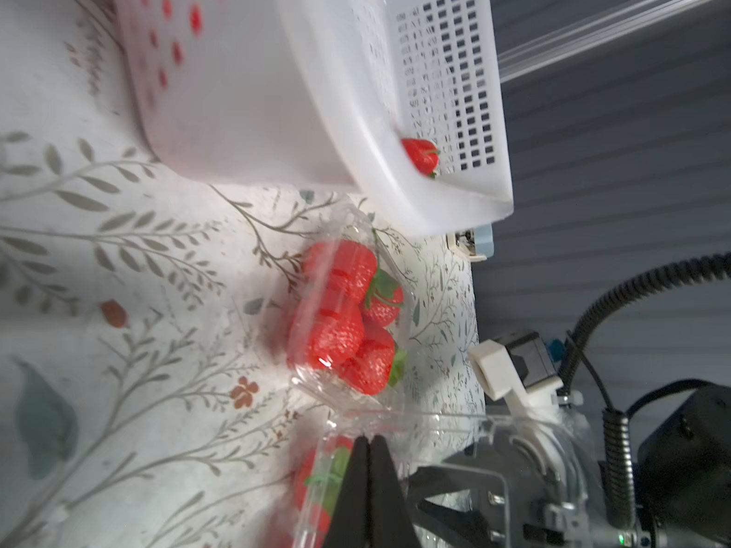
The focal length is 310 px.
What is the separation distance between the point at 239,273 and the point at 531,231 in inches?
25.41

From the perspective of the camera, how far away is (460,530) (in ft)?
0.62

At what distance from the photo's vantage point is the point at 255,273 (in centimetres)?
15.7

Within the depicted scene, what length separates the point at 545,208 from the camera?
634mm

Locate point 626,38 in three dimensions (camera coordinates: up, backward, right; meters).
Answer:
(0.412, -0.580, 0.488)

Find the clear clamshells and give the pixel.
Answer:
(337, 306)

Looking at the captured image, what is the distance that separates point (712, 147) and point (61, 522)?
0.83m

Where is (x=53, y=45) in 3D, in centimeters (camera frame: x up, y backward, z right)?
(6.6, -9.8, -9.7)

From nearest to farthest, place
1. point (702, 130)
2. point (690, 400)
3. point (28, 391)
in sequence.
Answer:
point (28, 391), point (690, 400), point (702, 130)

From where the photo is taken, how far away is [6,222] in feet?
0.28

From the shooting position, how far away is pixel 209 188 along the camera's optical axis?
0.14 m

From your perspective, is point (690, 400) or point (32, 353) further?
point (690, 400)

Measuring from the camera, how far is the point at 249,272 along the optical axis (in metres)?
0.15

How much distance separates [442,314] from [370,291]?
263 millimetres

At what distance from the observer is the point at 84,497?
0.305 ft

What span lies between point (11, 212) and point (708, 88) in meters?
0.84

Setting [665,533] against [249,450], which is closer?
[249,450]

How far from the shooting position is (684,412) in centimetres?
17.0
